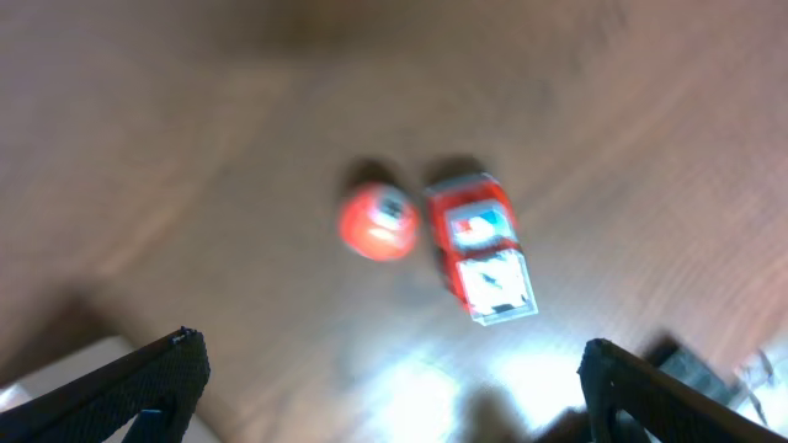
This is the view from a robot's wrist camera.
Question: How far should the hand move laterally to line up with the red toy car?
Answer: right: 2.1 inches

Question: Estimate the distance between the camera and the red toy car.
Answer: ~10.5 inches

